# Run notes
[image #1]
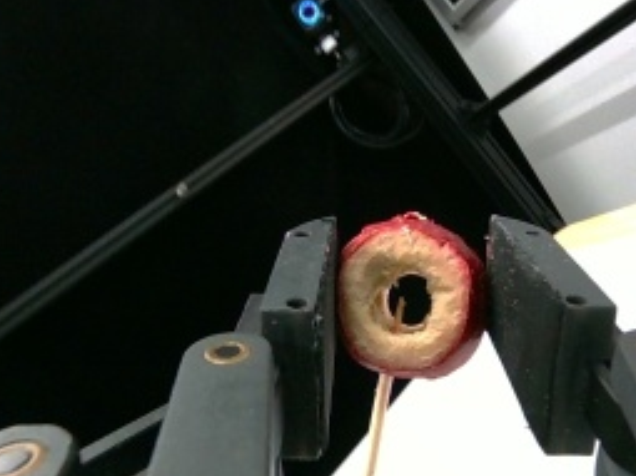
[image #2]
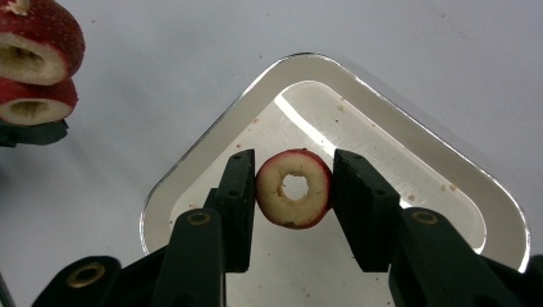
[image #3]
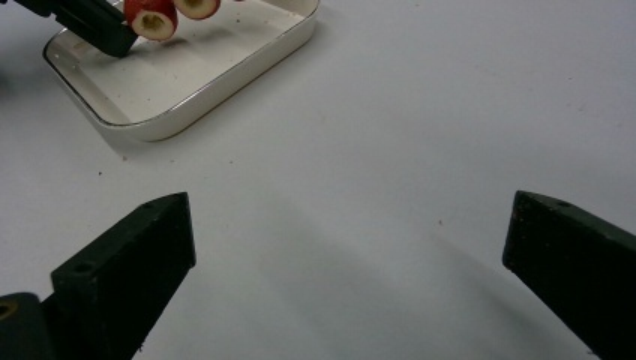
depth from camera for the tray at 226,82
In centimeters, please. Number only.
17

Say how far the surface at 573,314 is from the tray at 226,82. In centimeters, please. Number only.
17

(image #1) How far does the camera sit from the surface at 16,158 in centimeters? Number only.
120

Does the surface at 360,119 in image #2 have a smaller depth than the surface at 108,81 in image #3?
yes

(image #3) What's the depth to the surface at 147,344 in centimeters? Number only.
11

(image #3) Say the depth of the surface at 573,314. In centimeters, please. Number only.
7

